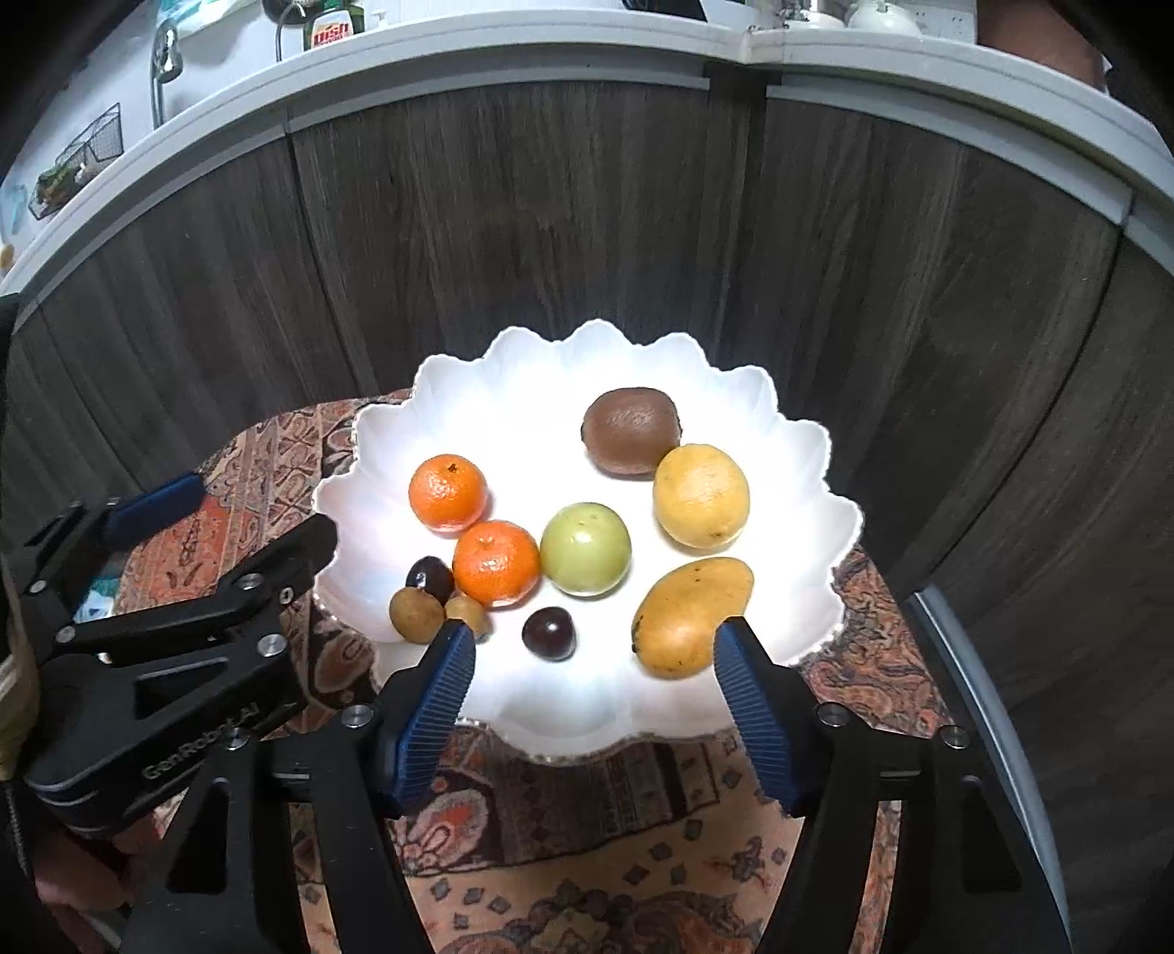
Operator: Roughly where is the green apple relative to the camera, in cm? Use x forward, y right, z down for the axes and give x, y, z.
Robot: [21.6, -0.4, 2.1]
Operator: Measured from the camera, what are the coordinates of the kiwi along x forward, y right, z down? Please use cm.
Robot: [26.6, 2.2, -4.4]
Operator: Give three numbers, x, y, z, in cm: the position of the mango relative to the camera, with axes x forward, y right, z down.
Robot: [18.5, 4.1, 4.6]
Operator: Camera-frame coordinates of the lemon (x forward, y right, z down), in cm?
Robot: [22.7, 5.5, -0.4]
